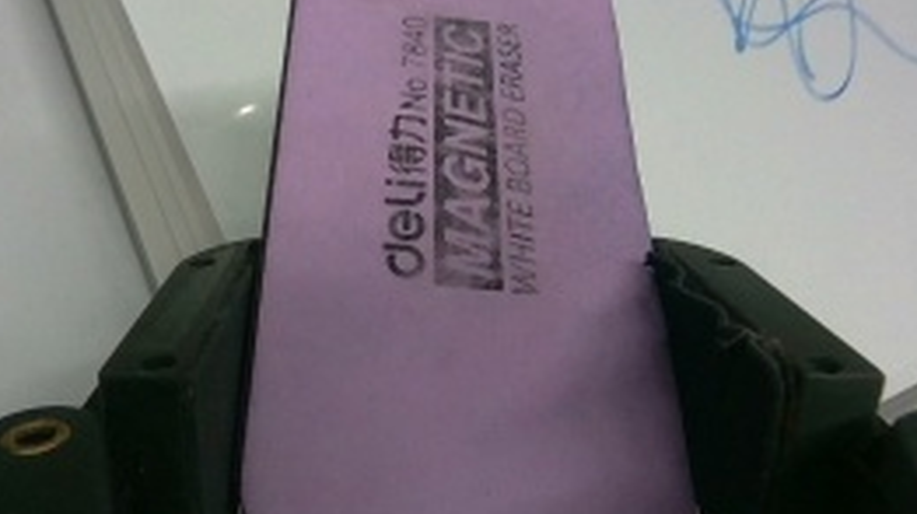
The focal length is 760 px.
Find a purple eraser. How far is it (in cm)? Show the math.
Position in the image: (467, 456)
Endpoints: (266, 229), (648, 244)
Size in pixels = sqrt((648 - 266)^2 + (244 - 229)^2) = 382 px
Physical size: about 4.5 cm
Distance from the camera = focal length * physical size / size in pixels = 760 * 4.5 / 382 = 9.0 cm
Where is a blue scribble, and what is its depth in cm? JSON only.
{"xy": [771, 15], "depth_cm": 25.9}
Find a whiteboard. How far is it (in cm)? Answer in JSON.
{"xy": [915, 194], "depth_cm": 22.3}
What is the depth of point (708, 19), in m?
0.251
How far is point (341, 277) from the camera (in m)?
0.086
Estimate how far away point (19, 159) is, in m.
0.176
